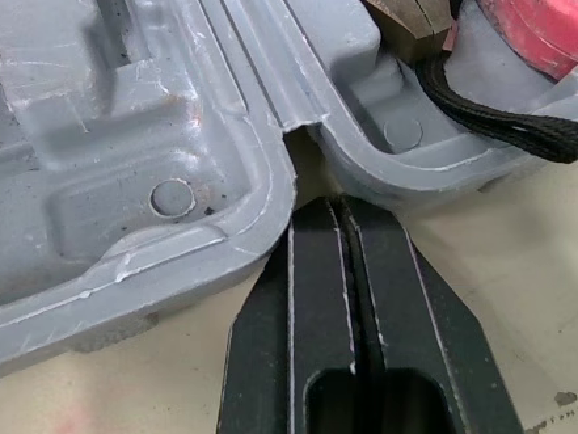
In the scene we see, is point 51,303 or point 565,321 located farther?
point 565,321

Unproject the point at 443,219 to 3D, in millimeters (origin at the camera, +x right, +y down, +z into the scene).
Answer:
(33, 0, 112)

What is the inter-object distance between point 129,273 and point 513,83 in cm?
8.7

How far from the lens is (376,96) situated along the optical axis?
106mm

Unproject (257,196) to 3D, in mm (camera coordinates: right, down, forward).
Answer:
(-5, -3, 80)

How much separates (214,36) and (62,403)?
0.242ft

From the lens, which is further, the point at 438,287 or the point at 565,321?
the point at 565,321

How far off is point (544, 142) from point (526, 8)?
4.1cm

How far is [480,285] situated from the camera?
0.109 meters

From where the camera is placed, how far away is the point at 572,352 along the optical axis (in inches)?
4.22

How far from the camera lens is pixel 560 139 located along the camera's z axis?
74mm

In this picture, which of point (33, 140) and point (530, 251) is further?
point (530, 251)

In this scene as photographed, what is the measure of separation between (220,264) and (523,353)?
68mm

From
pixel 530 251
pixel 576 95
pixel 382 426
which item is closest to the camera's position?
pixel 382 426

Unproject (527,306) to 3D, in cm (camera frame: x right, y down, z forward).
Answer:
(5.0, 1.8, 10.9)

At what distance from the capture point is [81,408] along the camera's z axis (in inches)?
3.86

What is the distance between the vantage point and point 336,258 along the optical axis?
0.075m

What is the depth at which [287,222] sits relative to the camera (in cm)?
7.9

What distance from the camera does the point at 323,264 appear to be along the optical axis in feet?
0.240

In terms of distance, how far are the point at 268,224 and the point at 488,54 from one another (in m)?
0.069

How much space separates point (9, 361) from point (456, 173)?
0.070 metres

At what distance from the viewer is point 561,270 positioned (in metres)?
0.113

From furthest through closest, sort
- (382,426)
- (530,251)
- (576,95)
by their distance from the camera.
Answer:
(530,251) > (576,95) > (382,426)
